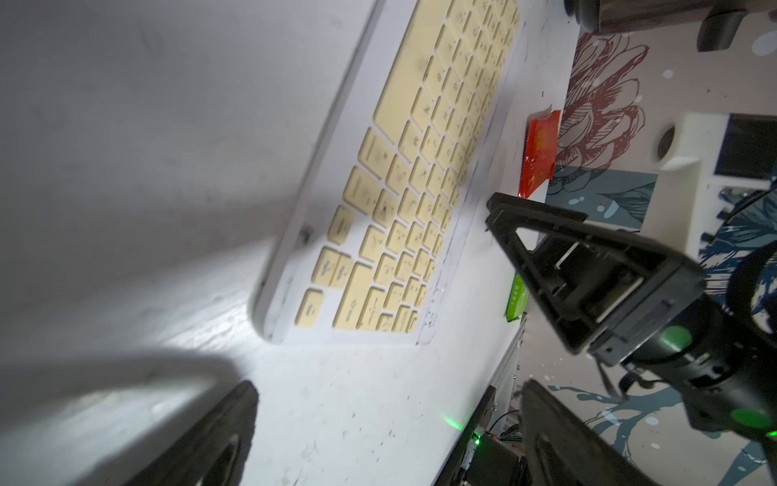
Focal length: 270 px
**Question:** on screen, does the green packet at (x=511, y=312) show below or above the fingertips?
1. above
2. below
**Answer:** 1.

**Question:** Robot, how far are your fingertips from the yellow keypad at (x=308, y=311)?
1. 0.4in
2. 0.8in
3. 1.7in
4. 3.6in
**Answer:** 3.

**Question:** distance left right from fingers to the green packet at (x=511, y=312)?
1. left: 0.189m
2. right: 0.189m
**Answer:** 2.

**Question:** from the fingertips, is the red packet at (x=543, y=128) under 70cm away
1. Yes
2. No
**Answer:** 1.

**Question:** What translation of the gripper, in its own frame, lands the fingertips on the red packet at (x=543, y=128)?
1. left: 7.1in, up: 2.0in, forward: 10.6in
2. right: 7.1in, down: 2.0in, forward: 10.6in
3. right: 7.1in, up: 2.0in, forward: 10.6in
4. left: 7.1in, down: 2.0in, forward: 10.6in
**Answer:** 3.

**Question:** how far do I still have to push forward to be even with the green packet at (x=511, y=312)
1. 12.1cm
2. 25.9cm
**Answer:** 2.

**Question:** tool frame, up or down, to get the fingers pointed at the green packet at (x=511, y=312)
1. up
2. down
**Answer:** 2.

